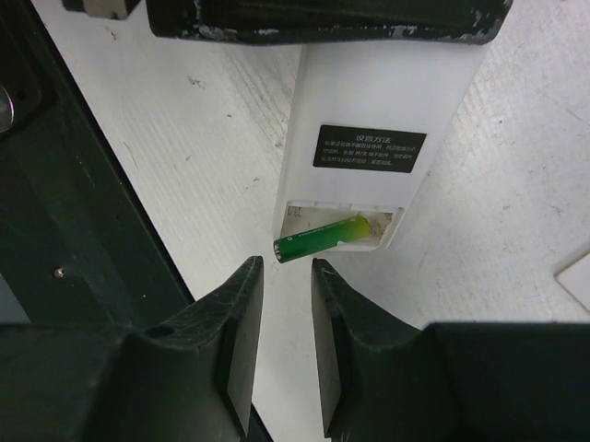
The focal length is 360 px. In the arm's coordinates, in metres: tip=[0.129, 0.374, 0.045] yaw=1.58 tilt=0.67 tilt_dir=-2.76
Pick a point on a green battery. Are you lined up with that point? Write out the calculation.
Green battery: pixel (301, 244)
Where the gripper would land if lowered vertically: (290, 260)
Offset right in the picture ≈ 0.004 m
Offset up in the picture ≈ 0.006 m
Picture right, in the arm's axes = (cos(yaw), sin(yaw)) = (cos(1.58), sin(1.58)) = (-0.009, 1.000)
Picture up, in the arm's axes = (-sin(yaw), cos(yaw)) = (-1.000, -0.009)
Move = offset right × picture right + offset up × picture up = 0.004 × (-0.009, 1.000) + 0.006 × (-1.000, -0.009) = (-0.006, 0.004) m
Target = tip + move = (0.129, 0.374) + (-0.006, 0.004) = (0.123, 0.378) m
Distance to move = √((-0.006)² + 0.004²) = 0.007 m
Lined up (within 0.02 m)? 0.007 < 0.02, so yes
